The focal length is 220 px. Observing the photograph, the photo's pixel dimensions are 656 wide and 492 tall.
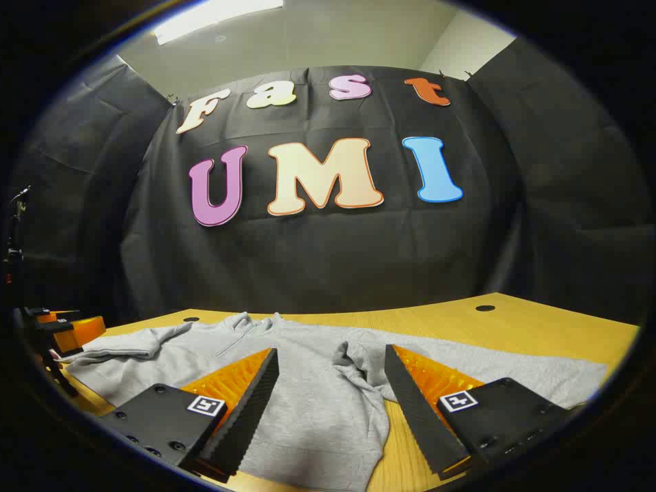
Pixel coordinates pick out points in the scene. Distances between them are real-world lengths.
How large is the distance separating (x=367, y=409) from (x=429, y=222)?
641 millimetres

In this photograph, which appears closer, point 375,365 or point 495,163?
point 375,365

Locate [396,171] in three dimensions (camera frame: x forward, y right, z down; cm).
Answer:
(69.8, 23.7, -29.5)

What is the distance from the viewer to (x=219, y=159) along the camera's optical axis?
0.745 meters

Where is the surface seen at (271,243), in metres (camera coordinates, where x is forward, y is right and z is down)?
(0.706, -0.185, -0.009)

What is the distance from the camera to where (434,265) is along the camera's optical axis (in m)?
0.649

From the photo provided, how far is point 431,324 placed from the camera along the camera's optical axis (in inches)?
16.92

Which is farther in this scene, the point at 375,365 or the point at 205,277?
the point at 205,277

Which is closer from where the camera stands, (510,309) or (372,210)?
(510,309)

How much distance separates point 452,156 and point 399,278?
568 mm

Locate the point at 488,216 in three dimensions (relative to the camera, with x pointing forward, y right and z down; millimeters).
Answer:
(640, 586, -125)

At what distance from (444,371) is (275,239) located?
66.7 centimetres

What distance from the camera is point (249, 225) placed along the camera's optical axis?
716 millimetres

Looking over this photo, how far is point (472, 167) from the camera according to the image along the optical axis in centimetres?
66.4

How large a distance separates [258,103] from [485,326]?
1225 millimetres

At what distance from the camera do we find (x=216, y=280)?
2.357 ft

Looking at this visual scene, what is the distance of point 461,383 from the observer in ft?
0.240

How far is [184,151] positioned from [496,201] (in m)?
1.330

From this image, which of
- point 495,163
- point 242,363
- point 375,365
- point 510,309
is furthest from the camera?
point 495,163

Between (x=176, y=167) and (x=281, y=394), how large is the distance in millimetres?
1018

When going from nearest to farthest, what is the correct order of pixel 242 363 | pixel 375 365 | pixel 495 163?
1. pixel 242 363
2. pixel 375 365
3. pixel 495 163

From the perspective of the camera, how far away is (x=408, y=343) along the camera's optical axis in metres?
0.342

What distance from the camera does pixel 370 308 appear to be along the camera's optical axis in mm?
662
